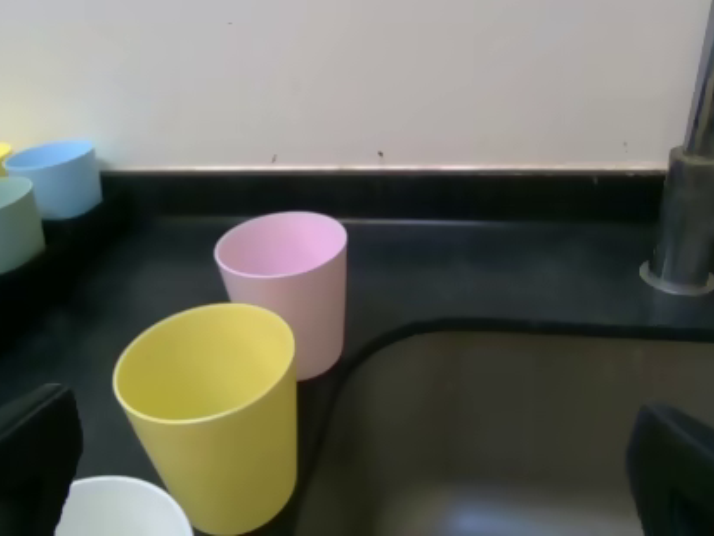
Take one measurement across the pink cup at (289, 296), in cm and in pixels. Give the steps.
Physical size: about 6.5 cm
Edges: (229, 296), (345, 296)
Apparent size = 345 - 229 = 116 px
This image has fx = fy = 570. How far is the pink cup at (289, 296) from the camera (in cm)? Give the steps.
Distance = focal length * physical size / apparent size = 570 * 6.5 / 116 = 31.9 cm
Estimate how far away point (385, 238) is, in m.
0.485
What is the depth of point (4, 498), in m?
0.076
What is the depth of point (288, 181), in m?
0.523
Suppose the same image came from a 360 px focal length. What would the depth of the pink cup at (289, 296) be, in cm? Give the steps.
Distance = focal length * physical size / apparent size = 360 * 6.5 / 116 = 20.2 cm
